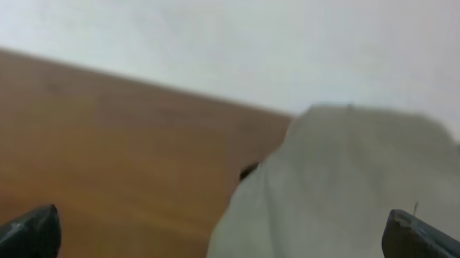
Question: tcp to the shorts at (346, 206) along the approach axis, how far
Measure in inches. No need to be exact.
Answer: About 8 inches along the axis.

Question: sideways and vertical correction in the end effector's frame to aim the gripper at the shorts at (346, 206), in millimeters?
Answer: The gripper should go 130 millimeters right and 162 millimeters down.

